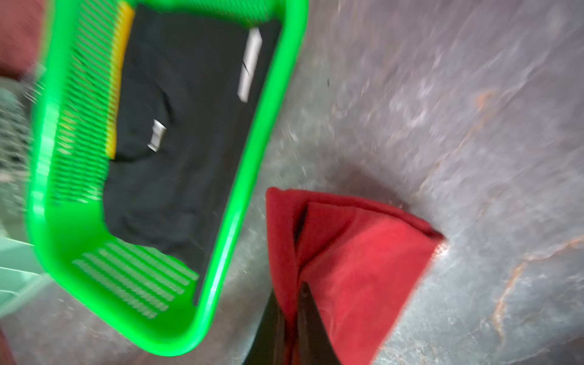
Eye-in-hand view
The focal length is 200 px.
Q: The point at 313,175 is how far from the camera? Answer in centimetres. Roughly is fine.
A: 25
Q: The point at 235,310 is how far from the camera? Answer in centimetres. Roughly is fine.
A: 29
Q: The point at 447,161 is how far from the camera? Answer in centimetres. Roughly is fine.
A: 21
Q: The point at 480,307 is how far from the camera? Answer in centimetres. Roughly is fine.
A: 21
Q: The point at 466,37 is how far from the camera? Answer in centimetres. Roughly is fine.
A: 20
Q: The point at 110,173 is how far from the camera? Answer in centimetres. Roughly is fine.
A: 27
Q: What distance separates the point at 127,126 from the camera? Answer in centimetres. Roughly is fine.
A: 27
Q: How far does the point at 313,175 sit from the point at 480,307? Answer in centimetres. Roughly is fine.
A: 22
